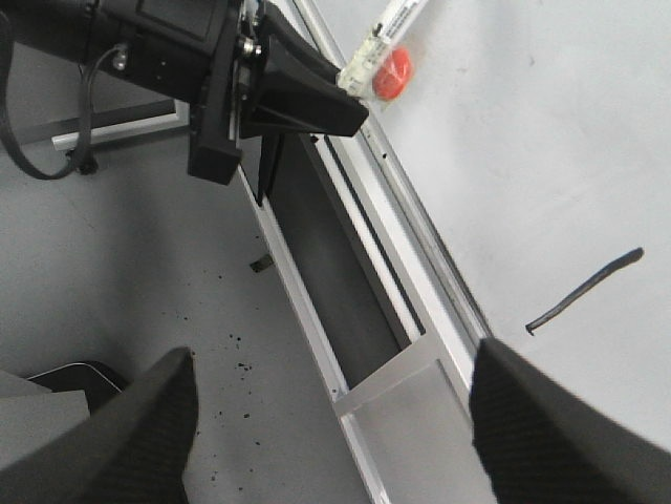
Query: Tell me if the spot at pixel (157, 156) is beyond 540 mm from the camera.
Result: yes
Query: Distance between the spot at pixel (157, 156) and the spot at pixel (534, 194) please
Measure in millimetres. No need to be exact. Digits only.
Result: 1163
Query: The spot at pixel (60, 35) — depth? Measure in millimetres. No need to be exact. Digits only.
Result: 227
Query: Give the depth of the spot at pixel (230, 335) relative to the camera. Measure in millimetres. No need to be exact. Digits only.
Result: 1105
